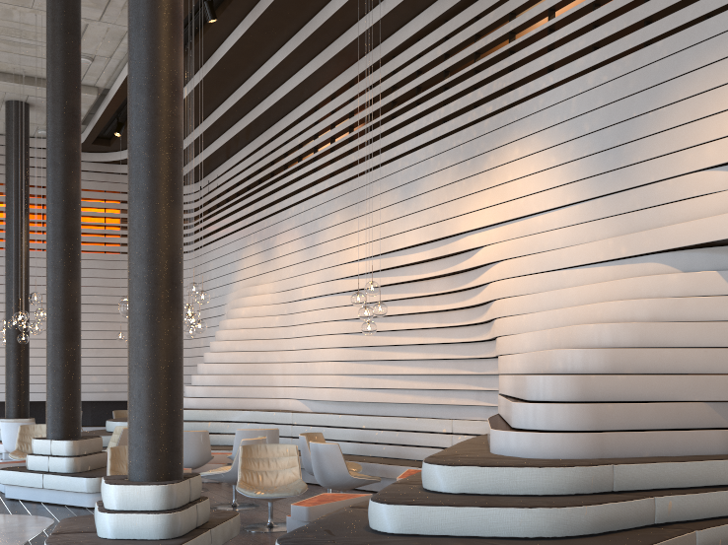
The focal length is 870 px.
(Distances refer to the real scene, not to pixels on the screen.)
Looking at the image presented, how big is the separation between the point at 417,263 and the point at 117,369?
1001cm

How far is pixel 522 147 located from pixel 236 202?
8608 mm

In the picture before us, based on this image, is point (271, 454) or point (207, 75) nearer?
point (271, 454)

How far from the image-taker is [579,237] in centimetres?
728

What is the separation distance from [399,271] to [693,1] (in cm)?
469

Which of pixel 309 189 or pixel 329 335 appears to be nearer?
pixel 329 335

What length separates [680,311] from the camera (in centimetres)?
596

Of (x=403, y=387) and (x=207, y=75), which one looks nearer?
(x=403, y=387)

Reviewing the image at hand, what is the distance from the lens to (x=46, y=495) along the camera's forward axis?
9.57 m

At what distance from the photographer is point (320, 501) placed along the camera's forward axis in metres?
7.22

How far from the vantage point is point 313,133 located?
41.9 feet

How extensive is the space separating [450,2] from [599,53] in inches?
99.6

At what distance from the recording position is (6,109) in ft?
49.7

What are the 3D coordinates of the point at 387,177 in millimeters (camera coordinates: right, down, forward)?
(277, -1100, 10430)

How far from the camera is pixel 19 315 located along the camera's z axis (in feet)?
36.5

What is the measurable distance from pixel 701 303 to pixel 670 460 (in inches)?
50.2

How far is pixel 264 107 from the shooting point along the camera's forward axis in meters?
13.5

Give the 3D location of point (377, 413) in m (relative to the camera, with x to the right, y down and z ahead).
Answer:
(0.17, 1.83, 11.19)

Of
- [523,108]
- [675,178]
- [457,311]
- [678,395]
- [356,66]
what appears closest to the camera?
[678,395]

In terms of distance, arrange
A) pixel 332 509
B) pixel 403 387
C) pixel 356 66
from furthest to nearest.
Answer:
pixel 356 66 > pixel 403 387 > pixel 332 509

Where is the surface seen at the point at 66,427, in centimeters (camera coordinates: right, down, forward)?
(-335, 174, 978)

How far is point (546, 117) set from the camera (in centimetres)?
779

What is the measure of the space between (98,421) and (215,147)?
657 cm
